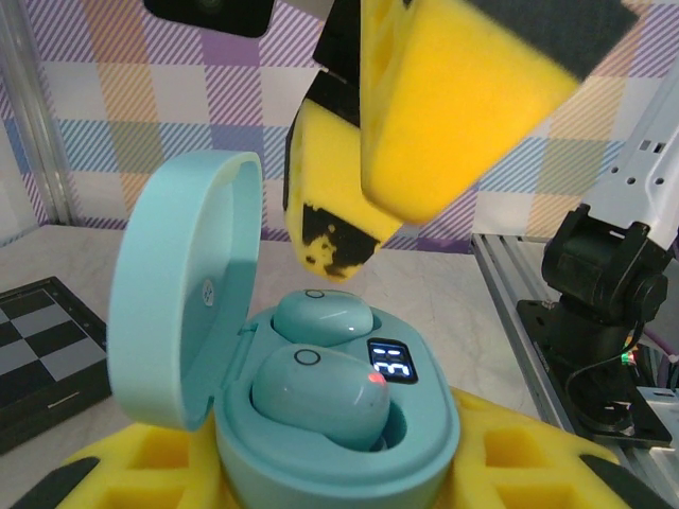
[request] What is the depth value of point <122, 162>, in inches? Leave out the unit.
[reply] 28.3
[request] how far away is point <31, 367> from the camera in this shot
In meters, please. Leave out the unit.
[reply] 0.337
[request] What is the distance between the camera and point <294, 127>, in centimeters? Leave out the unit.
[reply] 14.9
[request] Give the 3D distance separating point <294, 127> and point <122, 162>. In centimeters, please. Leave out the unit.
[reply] 67.9
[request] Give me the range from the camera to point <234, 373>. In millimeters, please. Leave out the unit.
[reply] 70
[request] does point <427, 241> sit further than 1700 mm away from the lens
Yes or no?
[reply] No.
